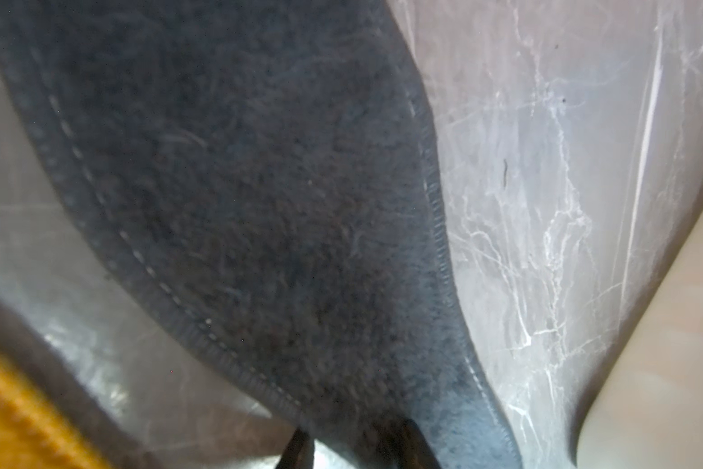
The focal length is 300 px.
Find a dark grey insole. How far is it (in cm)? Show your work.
Position in the image: (263, 211)
Edge pixels: (144, 308), (440, 188)
Apparent size = sqrt((440 - 144)^2 + (308 - 188)^2) = 319 px
Physical size: about 8.6 cm
Depth = focal length * physical size / apparent size = 300 * 8.6 / 319 = 8.1 cm
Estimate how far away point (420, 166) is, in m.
0.09
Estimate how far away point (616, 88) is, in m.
0.12
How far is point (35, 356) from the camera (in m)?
0.07
